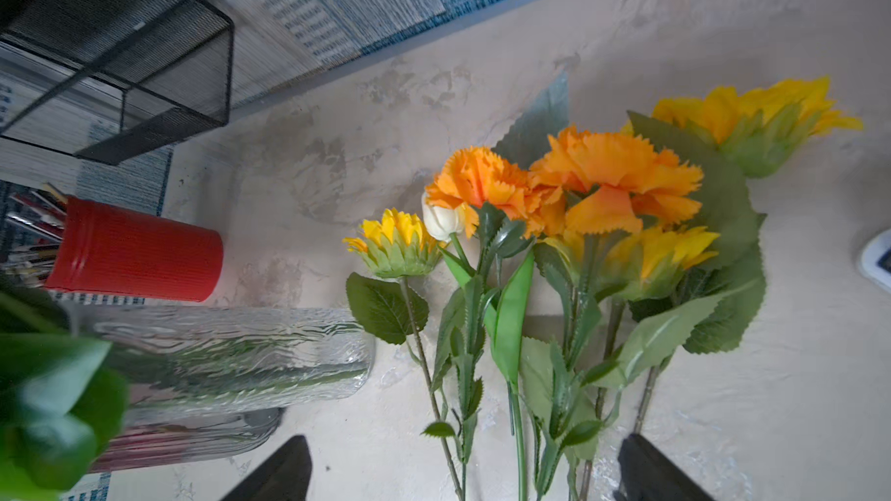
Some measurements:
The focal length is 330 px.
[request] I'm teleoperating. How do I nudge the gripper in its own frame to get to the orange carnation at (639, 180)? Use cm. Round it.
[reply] Right 7cm, up 6cm and forward 8cm
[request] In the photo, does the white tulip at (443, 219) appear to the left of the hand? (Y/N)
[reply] Y
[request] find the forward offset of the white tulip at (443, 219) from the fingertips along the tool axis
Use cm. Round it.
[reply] 19cm
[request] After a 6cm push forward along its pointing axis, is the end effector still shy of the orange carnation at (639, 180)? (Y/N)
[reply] Y
